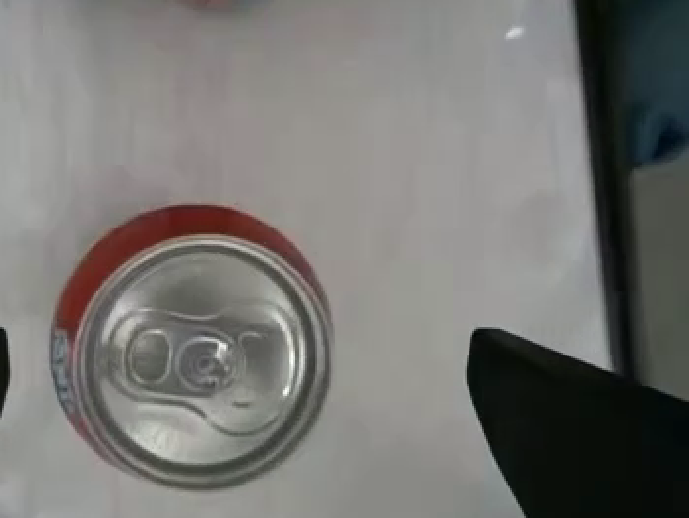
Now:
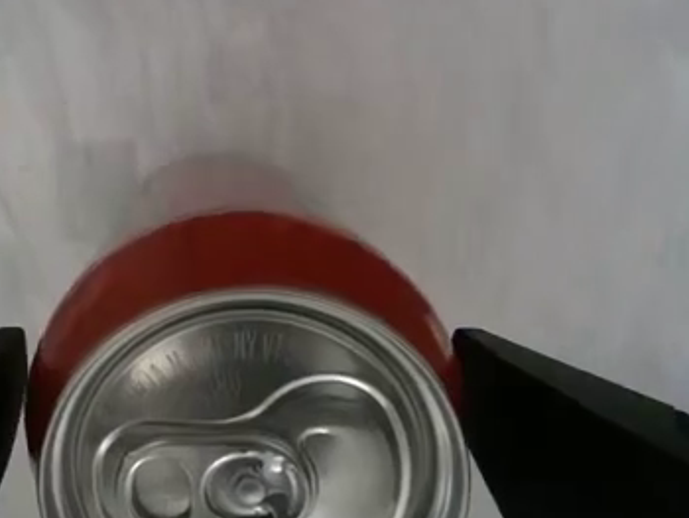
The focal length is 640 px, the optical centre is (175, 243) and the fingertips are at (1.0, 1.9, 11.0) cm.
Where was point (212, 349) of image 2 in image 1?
[191, 274]
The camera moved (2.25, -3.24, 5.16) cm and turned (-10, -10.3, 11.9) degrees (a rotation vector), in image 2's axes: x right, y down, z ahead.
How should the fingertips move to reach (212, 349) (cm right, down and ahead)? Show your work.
Match in image 1: (191, 274)
Lens distortion: small
Without the rotation = (191, 274) rotated by (10, 10.3, -11.9) degrees = (302, 145)
Parallax in y = 145 − 349 = -204 px
Pixels from centre = 145 − 243 = -98 px
Depth = (focal length × move down − pixels from centre × move ahead) ÷ parallax = (640 × (-3.24) − (-98) × 5.16) ÷ (-204) = (-2073.6 − (-505.68)) ÷ (-204) = -1567.92 ÷ (-204) = 7.7 cm
Right of the camera = (x − centre x) × depth ÷ focal length = (212 − 175) × 7.7 ÷ 640 = 0.4 cm
Down from the camera = (y − centre y) × depth ÷ focal length = (349 − 243) × 7.7 ÷ 640 = 1.3 cm
Offset = (right, down, depth) − fingertips = (0.4, 1.3, 7.7) − (1.0, 1.9, 11.0) = (-0.6, -0.6, -3.3) cm
Between the fingers? maybe
